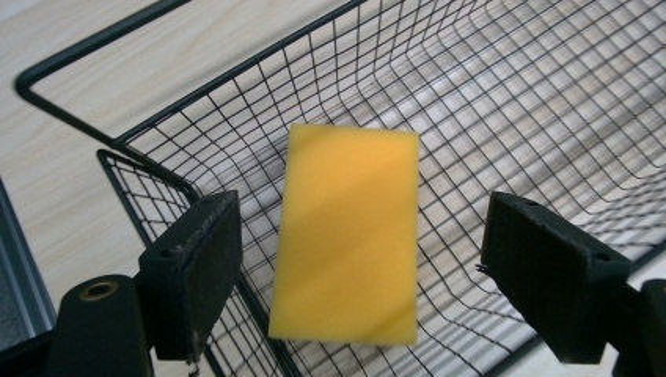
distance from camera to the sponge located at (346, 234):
7 inches.
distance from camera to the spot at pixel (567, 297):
3 inches.
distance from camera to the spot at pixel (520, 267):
3 inches.
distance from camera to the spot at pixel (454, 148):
8 inches.
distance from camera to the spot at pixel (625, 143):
8 inches.
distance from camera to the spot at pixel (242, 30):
9 inches.
